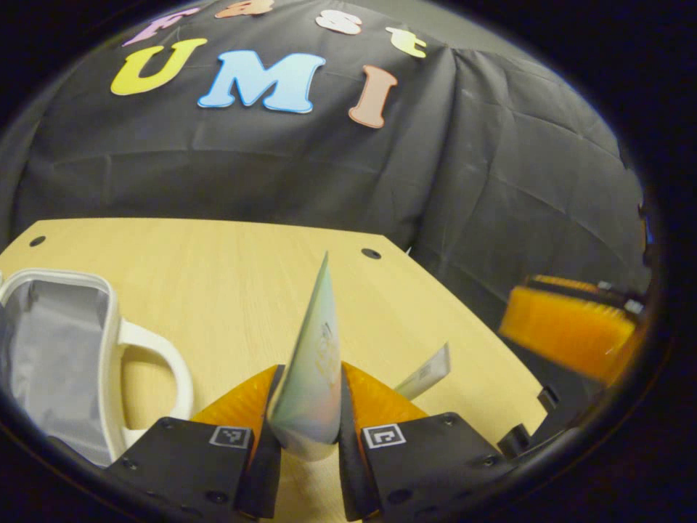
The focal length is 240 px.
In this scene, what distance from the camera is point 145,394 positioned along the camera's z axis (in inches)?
5.17

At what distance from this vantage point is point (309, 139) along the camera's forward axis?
682mm

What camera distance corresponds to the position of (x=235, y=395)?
0.272ft

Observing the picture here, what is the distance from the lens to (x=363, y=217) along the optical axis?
2.703 feet

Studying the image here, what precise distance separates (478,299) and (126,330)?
0.948 metres

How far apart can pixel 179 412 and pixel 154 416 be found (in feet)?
0.201

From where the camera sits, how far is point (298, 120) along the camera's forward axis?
0.635 m

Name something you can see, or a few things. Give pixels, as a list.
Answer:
- wooden table (223,276)
- small white suitcase (49,349)

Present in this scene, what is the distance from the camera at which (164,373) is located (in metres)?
0.169

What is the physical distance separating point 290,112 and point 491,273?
0.934 meters

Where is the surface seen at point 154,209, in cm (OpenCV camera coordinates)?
(-63.1, -20.8, 55.3)

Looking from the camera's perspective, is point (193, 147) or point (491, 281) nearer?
point (193, 147)

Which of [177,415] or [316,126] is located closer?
[177,415]

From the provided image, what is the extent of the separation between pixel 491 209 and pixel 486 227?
0.079 metres

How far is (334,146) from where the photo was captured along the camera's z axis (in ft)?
2.394

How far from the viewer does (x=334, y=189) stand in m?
0.789

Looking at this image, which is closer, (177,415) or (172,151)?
(177,415)

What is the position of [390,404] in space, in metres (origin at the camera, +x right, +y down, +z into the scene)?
(0.022, 0.072, 0.085)
